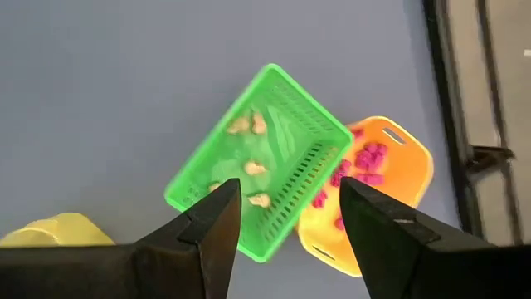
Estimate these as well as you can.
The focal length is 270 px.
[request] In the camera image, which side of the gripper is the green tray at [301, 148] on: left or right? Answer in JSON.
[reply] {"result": "right"}
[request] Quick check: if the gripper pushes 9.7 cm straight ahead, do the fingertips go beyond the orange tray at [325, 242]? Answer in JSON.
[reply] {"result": false}
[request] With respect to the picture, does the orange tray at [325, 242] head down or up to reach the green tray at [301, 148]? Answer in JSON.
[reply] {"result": "up"}
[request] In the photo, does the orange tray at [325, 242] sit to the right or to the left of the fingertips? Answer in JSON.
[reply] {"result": "right"}
